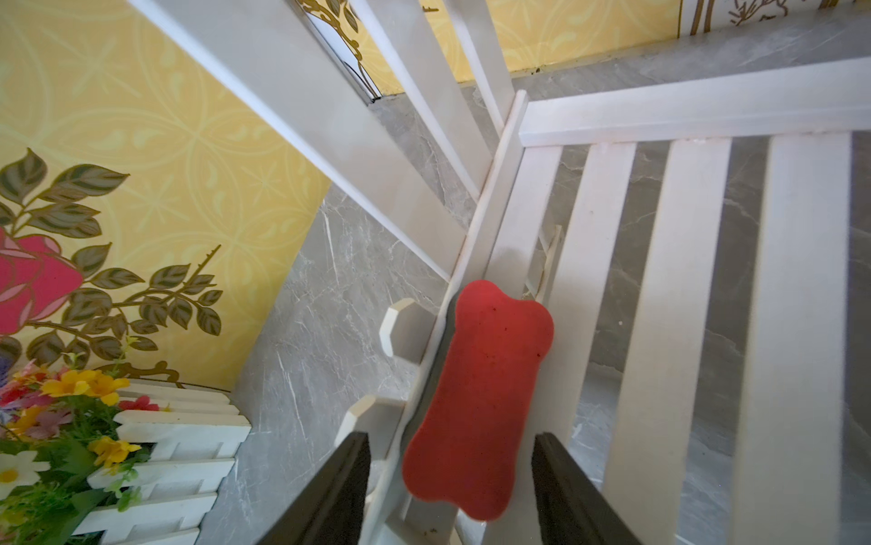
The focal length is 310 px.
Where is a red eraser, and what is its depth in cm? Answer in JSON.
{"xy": [461, 455], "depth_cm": 10.2}
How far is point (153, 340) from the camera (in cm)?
38.1
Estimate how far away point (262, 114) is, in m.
0.068
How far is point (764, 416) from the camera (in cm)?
8.8
